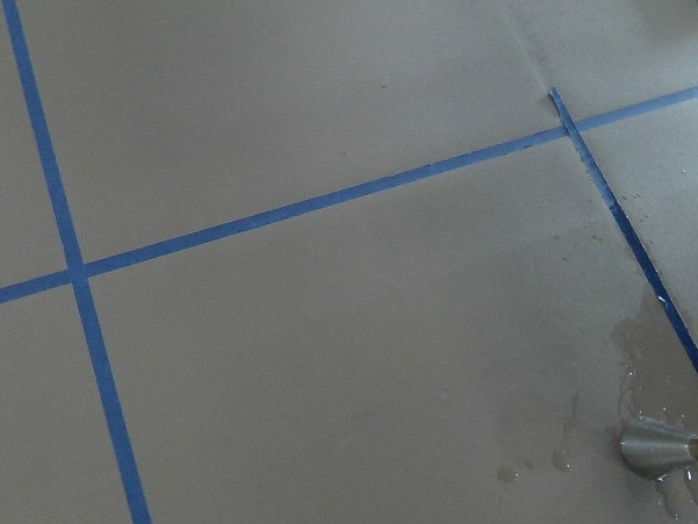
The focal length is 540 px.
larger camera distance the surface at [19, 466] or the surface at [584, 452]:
the surface at [584, 452]
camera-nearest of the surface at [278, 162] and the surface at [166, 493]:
the surface at [166, 493]
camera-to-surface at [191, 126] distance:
16 inches
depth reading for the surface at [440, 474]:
14 inches
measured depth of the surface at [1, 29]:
16 inches
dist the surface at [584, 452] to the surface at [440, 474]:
4 inches
